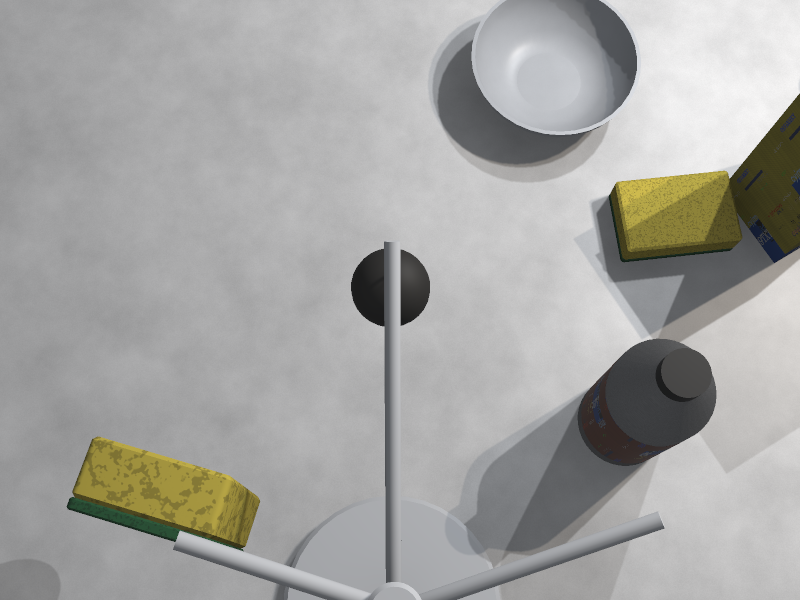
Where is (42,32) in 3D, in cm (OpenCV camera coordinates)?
(-29.9, -22.4, 83.9)

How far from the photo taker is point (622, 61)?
0.81 metres

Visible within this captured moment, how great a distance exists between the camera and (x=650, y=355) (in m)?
0.62

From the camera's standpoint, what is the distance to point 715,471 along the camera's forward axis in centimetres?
74.1

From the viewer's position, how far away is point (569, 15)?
2.709 feet

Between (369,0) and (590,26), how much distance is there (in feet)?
0.61

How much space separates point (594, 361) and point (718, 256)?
0.13 m

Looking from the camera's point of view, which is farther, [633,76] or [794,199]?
[633,76]

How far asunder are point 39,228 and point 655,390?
1.600 ft

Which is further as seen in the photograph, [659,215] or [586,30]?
[586,30]

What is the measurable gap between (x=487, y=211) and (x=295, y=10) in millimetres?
240

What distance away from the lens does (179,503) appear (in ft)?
1.53

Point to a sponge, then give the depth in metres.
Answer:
(674, 216), 0.769 metres

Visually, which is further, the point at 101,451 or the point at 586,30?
the point at 586,30

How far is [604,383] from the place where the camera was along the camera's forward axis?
66.3 centimetres

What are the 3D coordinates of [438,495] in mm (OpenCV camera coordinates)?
(28, 143, 734)

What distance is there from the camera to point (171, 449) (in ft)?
2.43

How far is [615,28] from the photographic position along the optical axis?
2.657 ft

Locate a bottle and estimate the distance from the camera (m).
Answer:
(647, 402), 0.615 m
